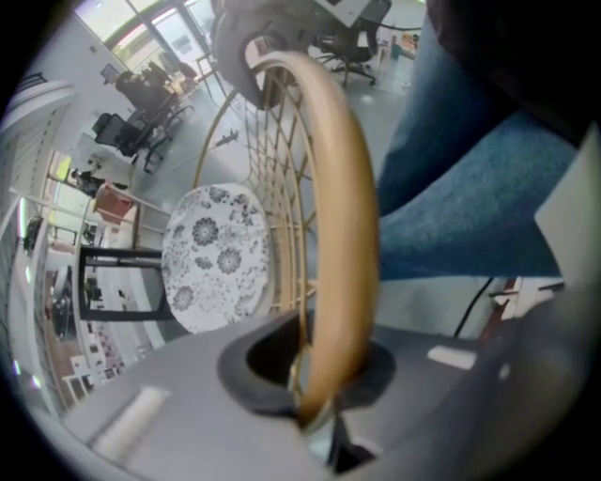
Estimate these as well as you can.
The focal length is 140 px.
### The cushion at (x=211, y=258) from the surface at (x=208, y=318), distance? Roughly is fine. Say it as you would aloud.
sixteen centimetres

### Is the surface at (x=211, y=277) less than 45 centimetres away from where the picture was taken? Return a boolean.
true

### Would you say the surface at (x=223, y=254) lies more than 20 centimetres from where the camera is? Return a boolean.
true

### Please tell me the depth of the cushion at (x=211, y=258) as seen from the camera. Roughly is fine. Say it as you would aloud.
thirty-six centimetres

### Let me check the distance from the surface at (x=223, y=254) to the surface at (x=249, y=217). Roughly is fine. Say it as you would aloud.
thirteen centimetres

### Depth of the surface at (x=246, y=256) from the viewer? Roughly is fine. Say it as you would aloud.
thirty-three centimetres

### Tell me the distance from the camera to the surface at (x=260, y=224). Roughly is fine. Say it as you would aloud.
thirty-two centimetres

